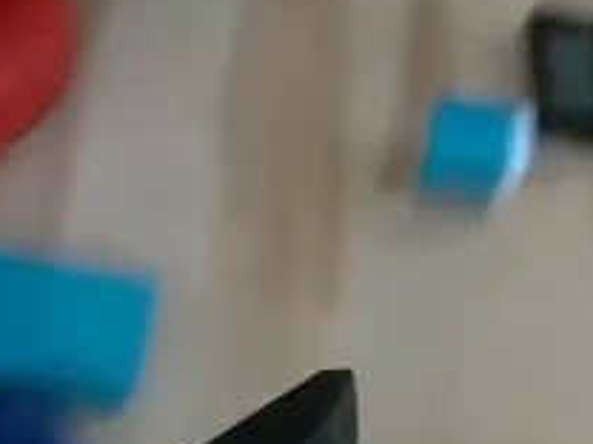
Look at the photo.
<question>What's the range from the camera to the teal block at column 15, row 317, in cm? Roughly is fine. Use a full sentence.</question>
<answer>Looking through the camera, the teal block at column 15, row 317 is about 27 cm away.</answer>
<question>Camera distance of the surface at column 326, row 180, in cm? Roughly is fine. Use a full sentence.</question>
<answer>The range from the camera to the surface at column 326, row 180 is 33 cm.</answer>
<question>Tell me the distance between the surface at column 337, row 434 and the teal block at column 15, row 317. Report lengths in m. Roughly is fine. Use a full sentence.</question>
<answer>Between the surface at column 337, row 434 and the teal block at column 15, row 317, the distance is 0.19 m.</answer>
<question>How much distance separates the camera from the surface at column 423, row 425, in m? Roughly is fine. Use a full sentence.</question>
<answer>The surface at column 423, row 425 sits 0.28 m from the camera.</answer>
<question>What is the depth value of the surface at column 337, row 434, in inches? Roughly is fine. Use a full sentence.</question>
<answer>The range from the camera to the surface at column 337, row 434 is 4 in.</answer>
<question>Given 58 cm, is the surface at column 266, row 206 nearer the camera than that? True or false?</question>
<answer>True</answer>
